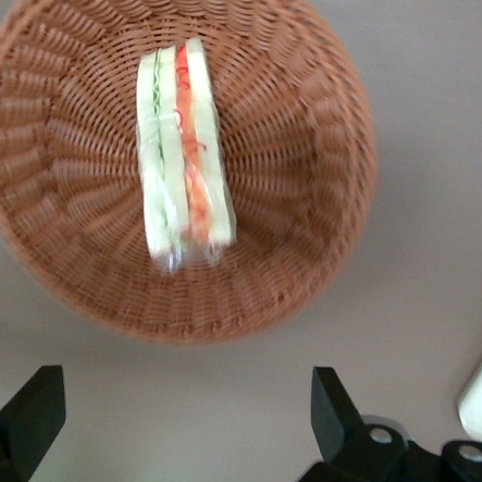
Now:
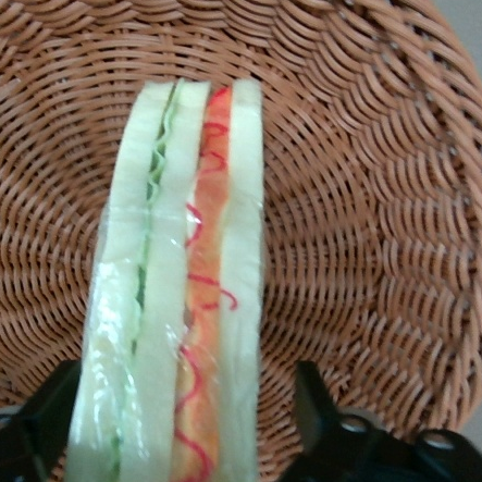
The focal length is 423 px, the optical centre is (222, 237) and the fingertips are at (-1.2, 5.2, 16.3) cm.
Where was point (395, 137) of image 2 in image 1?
[284, 45]
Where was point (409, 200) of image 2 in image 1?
[307, 80]
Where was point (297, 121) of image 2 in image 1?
[232, 52]
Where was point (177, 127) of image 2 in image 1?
[162, 74]
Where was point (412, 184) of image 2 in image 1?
[304, 69]
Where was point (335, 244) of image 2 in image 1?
[276, 120]
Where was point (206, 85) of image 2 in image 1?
[173, 48]
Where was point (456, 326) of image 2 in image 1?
[345, 142]
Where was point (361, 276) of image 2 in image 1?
[300, 136]
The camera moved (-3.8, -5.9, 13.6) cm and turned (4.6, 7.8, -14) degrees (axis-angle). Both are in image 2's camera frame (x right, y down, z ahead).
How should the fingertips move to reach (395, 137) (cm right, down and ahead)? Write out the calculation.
In image 1: (284, 45)
Lens distortion: small
Corrected for the turn = (284, 45) rotated by (-4.6, -7.8, 14) degrees = (264, 100)
Disparity in x = 264 - 395 = -131 px
Pixels from centre = 264 - 222 = 42 px
Depth = (focal length · move right - pixels from centre · move ahead) / disparity = (423 · (-3.8) - 42 · 13.6) / (-131) = (-1607.4 - 571.2) / (-131) = -2178.6 / (-131) = 16.6 cm
Right of the camera = (x - centre x) · depth / focal length = (395 - 222) · 16.6 / 423 = 6.8 cm
Down from the camera = (y - centre y) · depth / focal length = (137 - 237) · 16.6 / 423 = -3.9 cm
From the fingertips = (right, down, depth) - fingertips = (6.8, -3.9, 16.6) - (-1.2, 5.2, 16.3) = (8.0, -9.1, 0.3) cm
Is that point where the fingertips would close? no
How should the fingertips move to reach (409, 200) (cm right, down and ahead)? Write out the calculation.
In image 1: (307, 80)
Lens distortion: small
Corrected for the turn = (307, 80) rotated by (-4.6, -7.8, 14) degrees = (277, 137)
Disparity in x = 277 - 409 = -132 px
Pixels from centre = 277 - 222 = 55 px
Depth = (focal length · move right - pixels from centre · move ahead) / disparity = (423 · (-3.8) - 55 · 13.6) / (-132) = (-1607.4 - 748) / (-132) = -2355.4 / (-132) = 17.8 cm
Right of the camera = (x - centre x) · depth / focal length = (409 - 222) · 17.8 / 423 = 7.9 cm
Down from the camera = (y - centre y) · depth / focal length = (200 - 237) · 17.8 / 423 = -1.6 cm
From the fingertips = (right, down, depth) - fingertips = (7.9, -1.6, 17.8) - (-1.2, 5.2, 16.3) = (9.1, -6.8, 1.5) cm
Is that point where the fingertips would close? no
